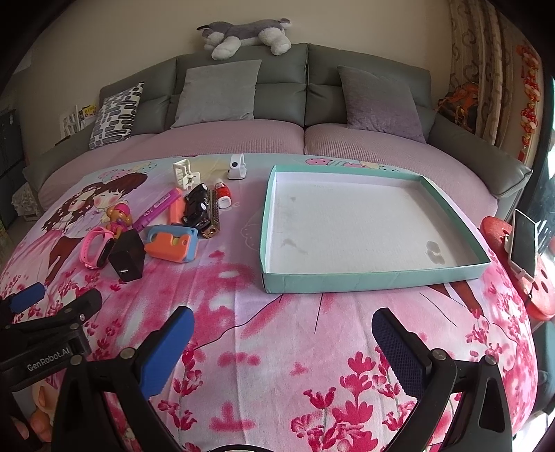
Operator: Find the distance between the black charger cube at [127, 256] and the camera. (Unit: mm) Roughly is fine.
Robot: 187 millimeters
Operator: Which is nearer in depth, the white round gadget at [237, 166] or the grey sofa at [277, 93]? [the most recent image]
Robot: The white round gadget
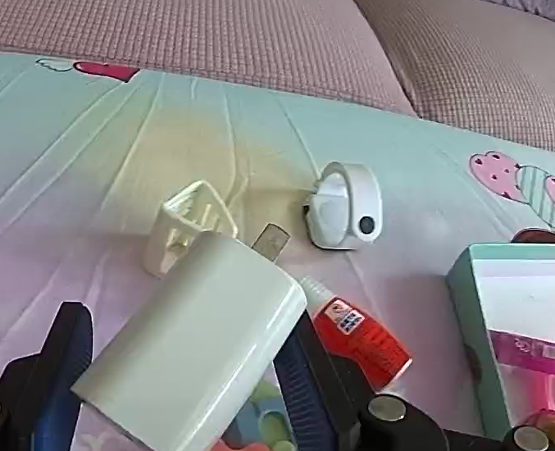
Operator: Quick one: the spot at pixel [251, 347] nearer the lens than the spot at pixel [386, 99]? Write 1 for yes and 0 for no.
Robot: 1
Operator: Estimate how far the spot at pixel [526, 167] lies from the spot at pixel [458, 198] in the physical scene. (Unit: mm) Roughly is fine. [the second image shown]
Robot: 109 millimeters
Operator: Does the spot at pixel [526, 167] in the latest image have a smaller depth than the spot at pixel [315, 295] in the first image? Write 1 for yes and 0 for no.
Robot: 0
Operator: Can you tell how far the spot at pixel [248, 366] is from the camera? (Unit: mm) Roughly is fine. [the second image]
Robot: 89 millimeters
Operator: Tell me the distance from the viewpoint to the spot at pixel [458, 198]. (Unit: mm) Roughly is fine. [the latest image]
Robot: 363 millimeters
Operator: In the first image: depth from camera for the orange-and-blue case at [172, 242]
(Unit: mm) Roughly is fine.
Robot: 221 millimeters
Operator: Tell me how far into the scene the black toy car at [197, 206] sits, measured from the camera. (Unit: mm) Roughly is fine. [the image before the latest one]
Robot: 241 millimeters
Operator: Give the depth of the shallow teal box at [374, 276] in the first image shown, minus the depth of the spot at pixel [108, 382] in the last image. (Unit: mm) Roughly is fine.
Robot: 101 millimeters
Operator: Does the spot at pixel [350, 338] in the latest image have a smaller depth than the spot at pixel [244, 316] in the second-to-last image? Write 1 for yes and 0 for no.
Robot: 0
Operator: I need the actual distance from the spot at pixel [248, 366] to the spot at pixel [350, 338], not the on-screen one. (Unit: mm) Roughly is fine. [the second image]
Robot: 164 millimeters
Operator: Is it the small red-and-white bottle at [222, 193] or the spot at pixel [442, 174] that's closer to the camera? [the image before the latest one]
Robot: The small red-and-white bottle at [222, 193]
